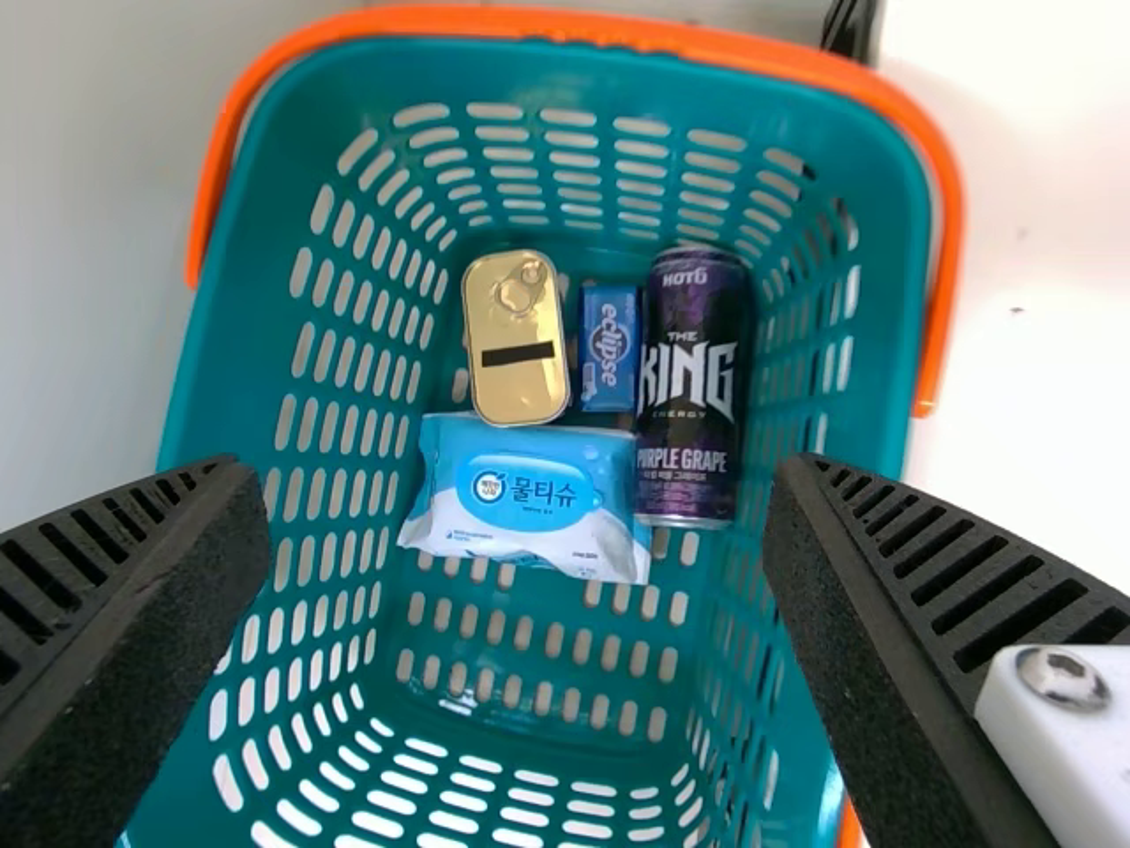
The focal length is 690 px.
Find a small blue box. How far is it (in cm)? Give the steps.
Pixel: (610, 308)
Edge pixels: (609, 287), (609, 410)
Size in pixels = 410 - 287 = 123 px
Actual size ≈ 7.5 cm
Depth = focal length * actual size / size in pixels = 690 * 7.5 / 123 = 42.1 cm
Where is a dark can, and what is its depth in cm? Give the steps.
Pixel: (700, 295)
Edge pixels: (680, 525), (703, 245)
Size in pixels = sqrt((703 - 680)^2 + (525 - 245)^2) = 281 px
Actual size ≈ 15.4 cm
Depth = focal length * actual size / size in pixels = 690 * 15.4 / 281 = 37.8 cm
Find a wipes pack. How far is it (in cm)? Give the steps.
Pixel: (532, 495)
Edge pixels: (522, 564), (537, 427)
Size in pixels = sqrt((537 - 522)^2 + (564 - 427)^2) = 138 px
Actual size ≈ 8.0 cm
Depth = focal length * actual size / size in pixels = 690 * 8.0 / 138 = 40.0 cm
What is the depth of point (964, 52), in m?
0.292
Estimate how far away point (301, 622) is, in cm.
34.8
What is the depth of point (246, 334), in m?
0.272
